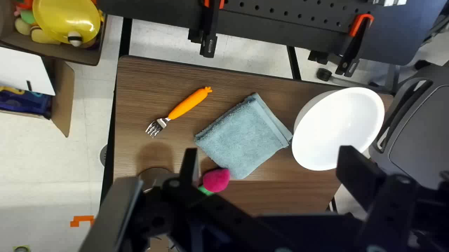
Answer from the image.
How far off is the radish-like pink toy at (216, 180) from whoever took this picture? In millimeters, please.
Roughly 597 mm.
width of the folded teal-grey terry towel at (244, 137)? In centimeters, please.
Roughly 17 cm.
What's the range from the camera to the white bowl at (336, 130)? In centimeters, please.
Roughly 61 cm.
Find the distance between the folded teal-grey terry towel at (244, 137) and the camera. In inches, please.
Roughly 22 in.
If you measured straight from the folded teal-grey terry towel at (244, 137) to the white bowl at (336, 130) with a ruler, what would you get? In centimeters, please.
Roughly 23 cm.
